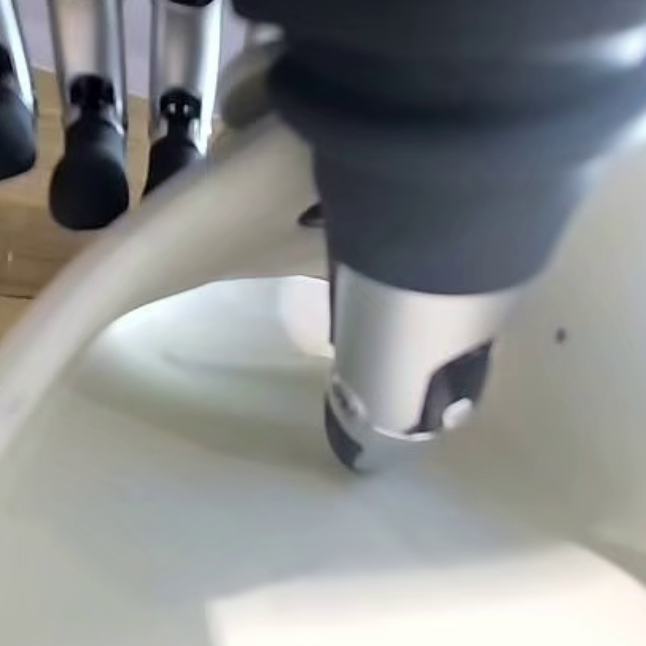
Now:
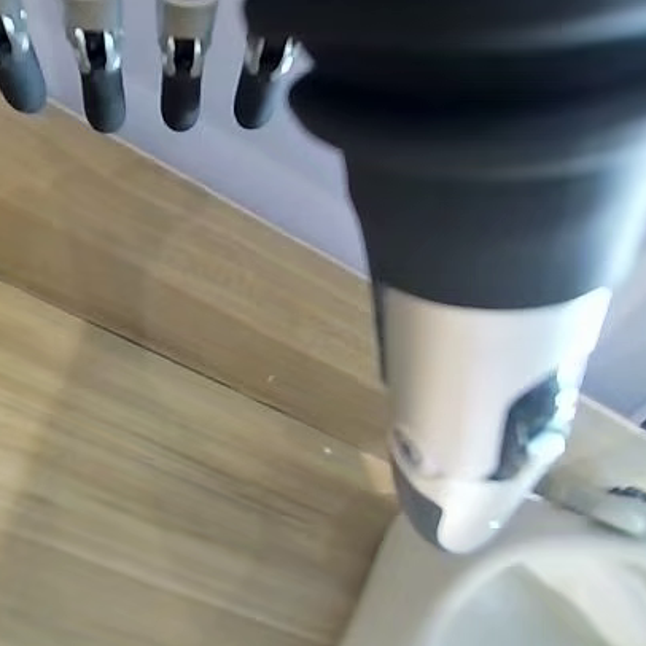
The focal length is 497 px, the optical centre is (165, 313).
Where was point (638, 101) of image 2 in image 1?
on the gripper
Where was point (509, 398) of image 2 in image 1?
on the gripper
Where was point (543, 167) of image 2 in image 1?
on the gripper
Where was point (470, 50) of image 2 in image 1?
on the gripper
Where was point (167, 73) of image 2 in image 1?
moved
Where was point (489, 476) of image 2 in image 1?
on the gripper
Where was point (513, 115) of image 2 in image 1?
on the gripper
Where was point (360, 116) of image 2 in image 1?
on the gripper
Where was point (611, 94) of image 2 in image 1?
on the gripper
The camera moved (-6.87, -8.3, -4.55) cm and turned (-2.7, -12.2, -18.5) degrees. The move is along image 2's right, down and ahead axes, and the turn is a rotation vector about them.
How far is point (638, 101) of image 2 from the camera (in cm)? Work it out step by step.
In image 1: it moves with the camera, so can't triangulate
Depth by eye ≈ 4.7 cm
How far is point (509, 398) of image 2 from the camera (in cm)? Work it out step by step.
In image 1: it moves with the camera, so can't triangulate
Depth by eye ≈ 7.3 cm
